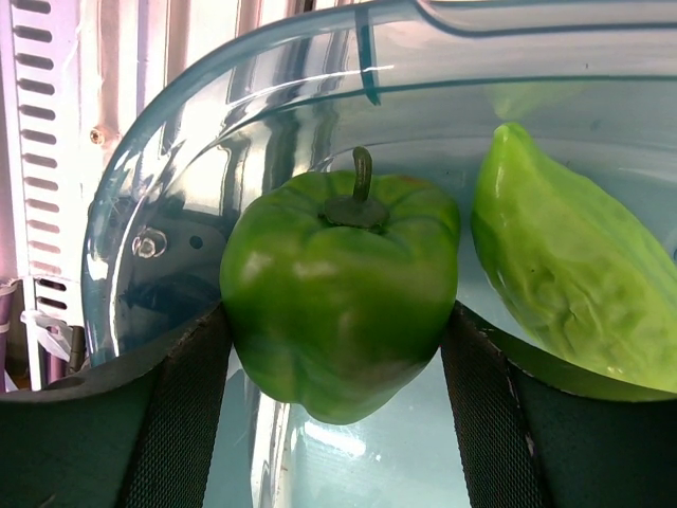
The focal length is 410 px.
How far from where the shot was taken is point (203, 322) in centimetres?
11.8

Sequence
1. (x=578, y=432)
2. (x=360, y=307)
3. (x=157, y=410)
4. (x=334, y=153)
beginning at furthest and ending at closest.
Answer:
1. (x=334, y=153)
2. (x=360, y=307)
3. (x=157, y=410)
4. (x=578, y=432)

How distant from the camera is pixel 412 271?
111 mm

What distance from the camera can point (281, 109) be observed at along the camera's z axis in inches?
5.64

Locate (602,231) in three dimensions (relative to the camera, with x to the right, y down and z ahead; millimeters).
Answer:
(72, -7, 114)

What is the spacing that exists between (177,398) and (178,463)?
1.5cm

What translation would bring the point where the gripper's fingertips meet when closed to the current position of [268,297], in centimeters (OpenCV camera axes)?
(-1.8, -0.7, -3.7)

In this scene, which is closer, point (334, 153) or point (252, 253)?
point (252, 253)

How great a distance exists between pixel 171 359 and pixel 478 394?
0.07m

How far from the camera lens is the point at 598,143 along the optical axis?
0.486 feet

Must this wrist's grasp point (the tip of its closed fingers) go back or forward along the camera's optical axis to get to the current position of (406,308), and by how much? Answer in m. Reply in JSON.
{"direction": "back", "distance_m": 0.038}

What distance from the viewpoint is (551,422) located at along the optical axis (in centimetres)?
6.8

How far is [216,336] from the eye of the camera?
12.2 centimetres

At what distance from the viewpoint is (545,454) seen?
7.1 cm

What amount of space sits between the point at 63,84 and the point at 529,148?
0.19 meters

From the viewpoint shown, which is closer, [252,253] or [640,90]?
[252,253]

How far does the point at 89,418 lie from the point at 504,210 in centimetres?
11.2

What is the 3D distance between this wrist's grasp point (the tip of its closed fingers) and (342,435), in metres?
0.09

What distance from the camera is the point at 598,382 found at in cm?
7.4

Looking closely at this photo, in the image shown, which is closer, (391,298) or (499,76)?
(391,298)

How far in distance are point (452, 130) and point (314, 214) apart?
0.07 meters

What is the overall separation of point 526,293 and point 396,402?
0.319 ft

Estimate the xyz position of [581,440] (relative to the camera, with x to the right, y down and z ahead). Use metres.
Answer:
(0.035, 0.027, 0.060)

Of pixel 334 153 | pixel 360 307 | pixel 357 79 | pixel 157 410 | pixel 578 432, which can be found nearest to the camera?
pixel 578 432

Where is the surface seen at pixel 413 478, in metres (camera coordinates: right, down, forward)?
(0.036, 0.113, 0.209)

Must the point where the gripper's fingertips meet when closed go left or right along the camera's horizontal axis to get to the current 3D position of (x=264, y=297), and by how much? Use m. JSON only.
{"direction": "left", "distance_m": 0.019}

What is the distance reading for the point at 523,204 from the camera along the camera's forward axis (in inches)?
4.69
